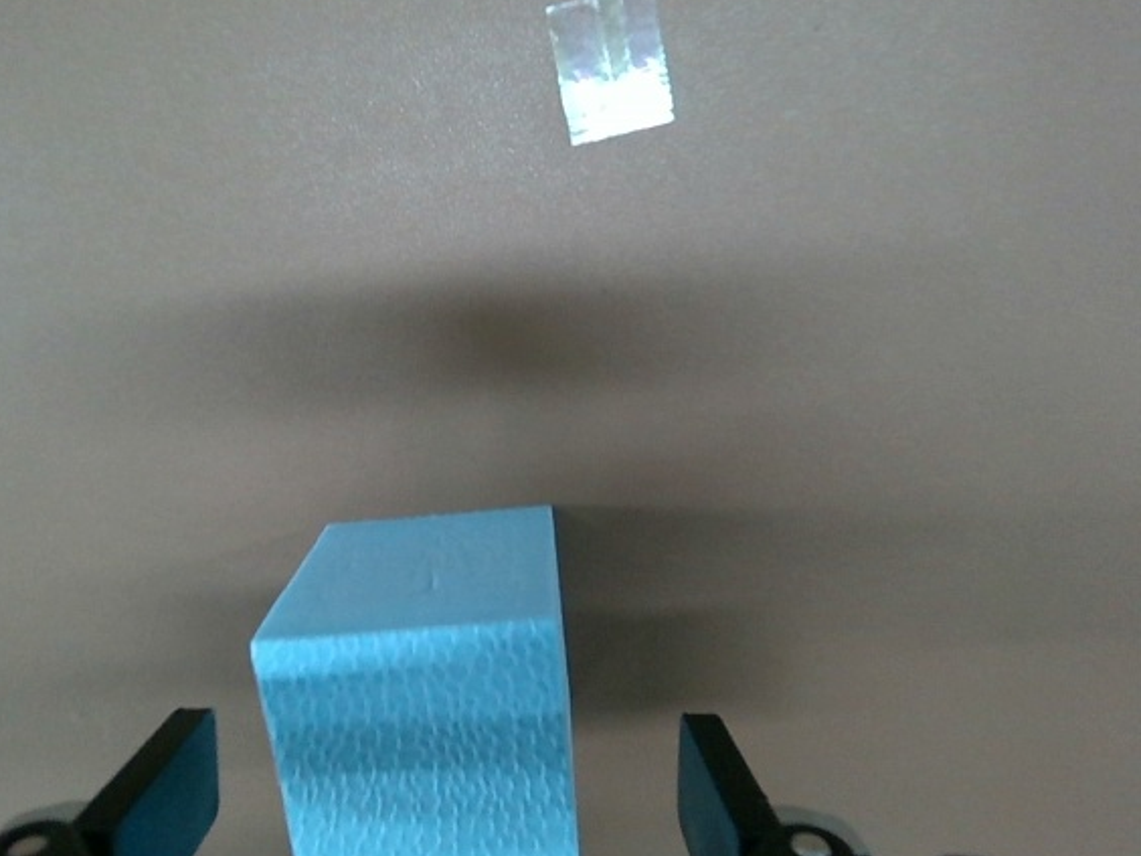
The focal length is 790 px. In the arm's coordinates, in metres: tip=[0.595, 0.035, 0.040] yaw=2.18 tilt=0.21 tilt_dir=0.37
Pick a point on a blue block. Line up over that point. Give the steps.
Blue block: at (409, 650)
Spot straight below the gripper: (450, 728)
Error right in the image ≈ -0.006 m
Error up in the image ≈ 0.025 m
Image right, in the arm's axes = (cos(yaw), sin(yaw)) = (cos(2.18), sin(2.18)) = (-0.572, 0.820)
Image up, in the arm's axes = (-sin(yaw), cos(yaw)) = (-0.820, -0.572)
Move = error right · image right + error up · image up = -0.006 · (-0.572, 0.820) + 0.025 · (-0.820, -0.572) = (-0.017, -0.019) m
New position = tip + move = (0.595, 0.035) + (-0.017, -0.019) = (0.578, 0.016) m
Length of the move = √((-0.017)² + (-0.019)²) = 0.025 m
Lined up before moving (within 0.02 m)? 0.025 ≥ 0.02, so no
